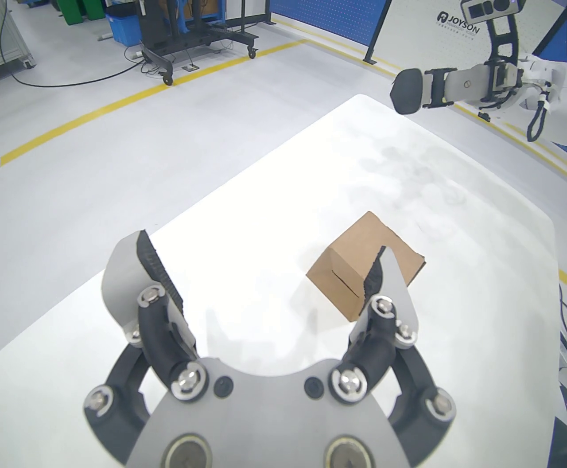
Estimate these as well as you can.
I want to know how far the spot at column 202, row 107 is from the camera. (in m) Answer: 1.51
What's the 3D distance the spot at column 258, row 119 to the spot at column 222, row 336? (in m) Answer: 1.60
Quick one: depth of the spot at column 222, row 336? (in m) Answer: 0.23
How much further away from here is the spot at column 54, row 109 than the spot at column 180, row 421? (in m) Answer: 1.30
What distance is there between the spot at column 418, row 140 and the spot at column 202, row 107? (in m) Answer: 1.51
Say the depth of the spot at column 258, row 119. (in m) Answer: 1.51
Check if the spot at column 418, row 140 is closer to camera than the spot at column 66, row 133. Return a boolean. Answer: True
